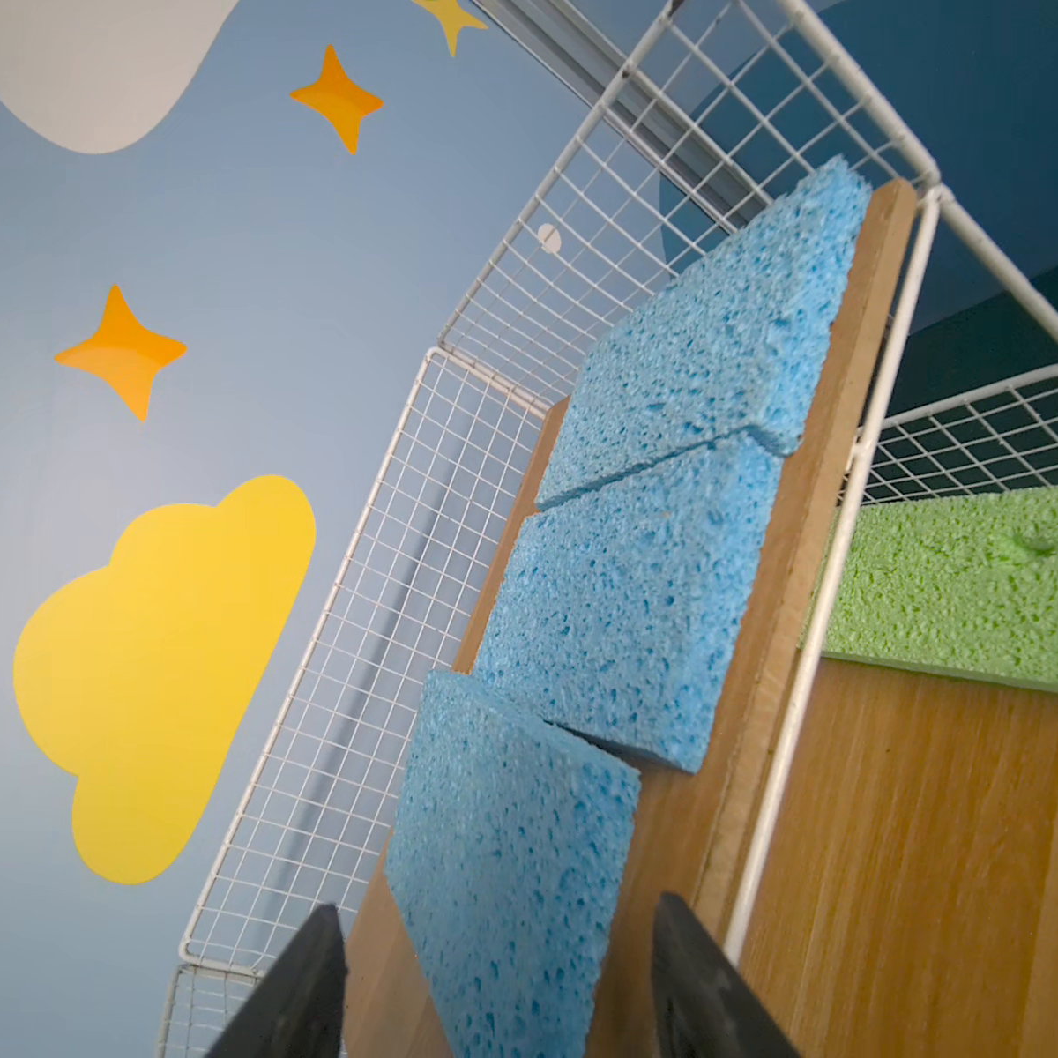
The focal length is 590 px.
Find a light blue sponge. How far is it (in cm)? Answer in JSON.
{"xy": [706, 365], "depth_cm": 17.0}
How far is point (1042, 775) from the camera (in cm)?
21.1
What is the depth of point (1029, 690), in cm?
22.3
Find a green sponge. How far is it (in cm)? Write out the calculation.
Position in the image: (988, 585)
Edges: (975, 678), (1005, 494)
Size in pixels = √((1005 - 975)² + (678 - 494)²) = 186 px
Actual size ≈ 7.1 cm
Distance from the camera = focal length × actual size / size in pixels = 590 × 7.1 / 186 = 22.5 cm
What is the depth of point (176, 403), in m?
0.380
